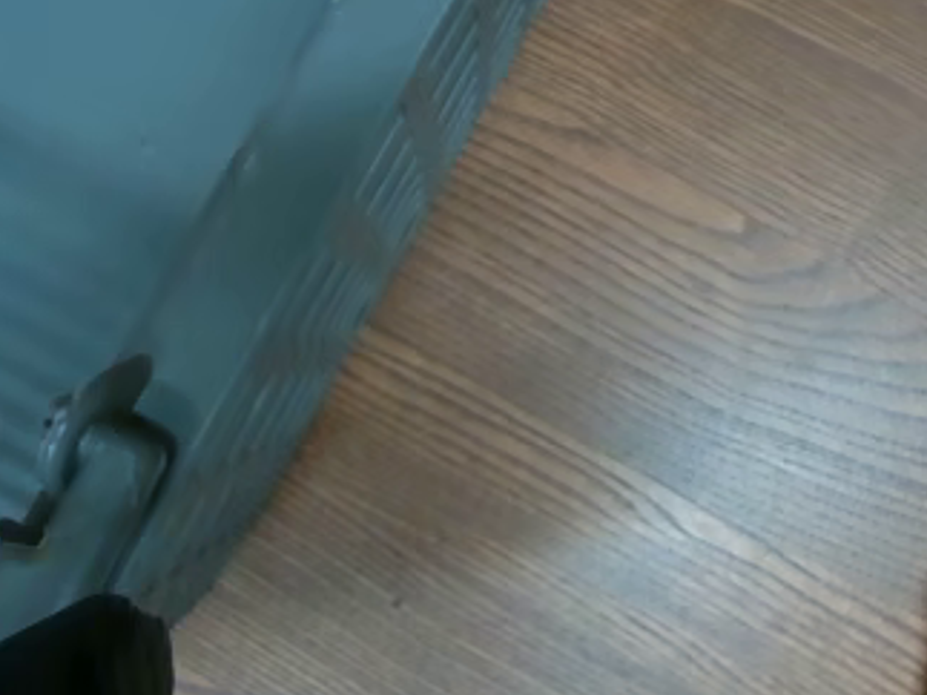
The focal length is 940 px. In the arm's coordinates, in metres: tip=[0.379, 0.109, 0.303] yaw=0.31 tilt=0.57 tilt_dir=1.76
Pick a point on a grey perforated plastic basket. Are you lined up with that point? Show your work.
Grey perforated plastic basket: at (99, 35)
Where the gripper would land: (542, 475)
Error right in the picture ≈ -0.193 m
Error up in the picture ≈ 0.182 m
Picture right, in the arm's axes = (cos(yaw), sin(yaw)) = (cos(0.31), sin(0.31)) = (0.952, 0.305)
Picture up, in the arm's axes = (-sin(yaw), cos(yaw)) = (-0.305, 0.952)
Move = error right × picture right + error up × picture up = -0.193 × (0.952, 0.305) + 0.182 × (-0.305, 0.952) = (-0.239, 0.114) m
Target = tip + move = (0.379, 0.109) + (-0.239, 0.114) = (0.140, 0.223) m
Length of the move = √((-0.239)² + 0.114²) = 0.265 m
Lined up (within 0.02 m)? 0.265 ≥ 0.02, so no
